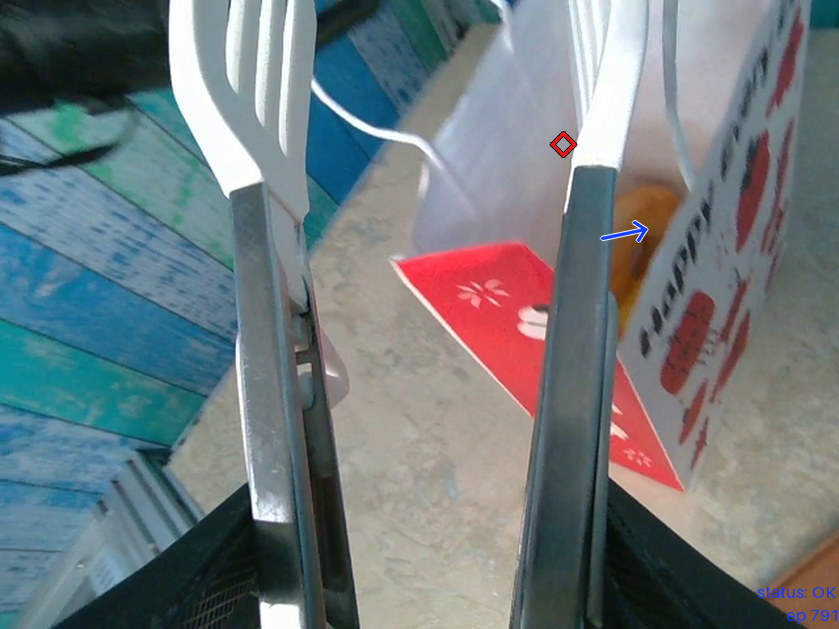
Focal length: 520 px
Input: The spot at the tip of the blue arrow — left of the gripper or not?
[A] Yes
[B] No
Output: B
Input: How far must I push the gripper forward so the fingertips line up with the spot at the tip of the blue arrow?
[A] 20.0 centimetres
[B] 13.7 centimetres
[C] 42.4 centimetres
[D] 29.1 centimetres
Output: D
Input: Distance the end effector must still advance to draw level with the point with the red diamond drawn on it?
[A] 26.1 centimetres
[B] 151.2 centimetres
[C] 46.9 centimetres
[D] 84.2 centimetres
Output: A
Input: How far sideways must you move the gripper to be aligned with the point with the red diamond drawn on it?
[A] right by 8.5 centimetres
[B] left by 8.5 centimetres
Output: A
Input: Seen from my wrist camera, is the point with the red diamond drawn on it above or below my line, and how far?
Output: Up by 1.7 centimetres.
